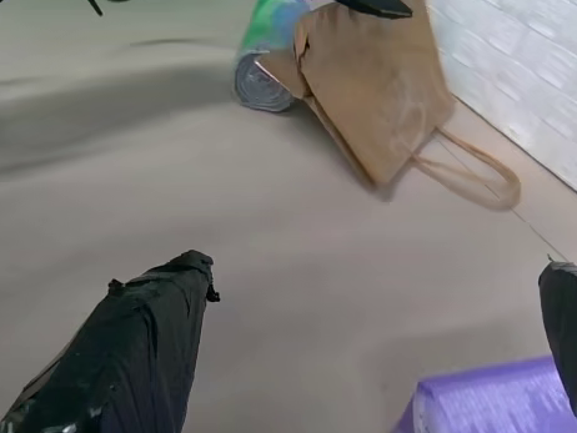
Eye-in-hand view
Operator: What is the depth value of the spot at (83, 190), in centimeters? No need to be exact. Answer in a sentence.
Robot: Looking through the camera, the spot at (83, 190) is about 29 centimeters away.
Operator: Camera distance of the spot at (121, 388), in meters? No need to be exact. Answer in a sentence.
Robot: The depth of the spot at (121, 388) is 0.06 meters.
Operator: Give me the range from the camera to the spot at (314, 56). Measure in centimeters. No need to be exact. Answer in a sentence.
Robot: The camera is separated from the spot at (314, 56) by 34 centimeters.
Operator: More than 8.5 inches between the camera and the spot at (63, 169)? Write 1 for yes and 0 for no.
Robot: 1
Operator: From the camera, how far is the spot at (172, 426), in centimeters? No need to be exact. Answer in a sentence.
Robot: The spot at (172, 426) has a depth from the camera of 8 centimeters.
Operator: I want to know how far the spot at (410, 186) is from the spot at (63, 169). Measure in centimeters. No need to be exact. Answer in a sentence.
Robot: The spot at (410, 186) and the spot at (63, 169) sit about 23 centimeters from each other.
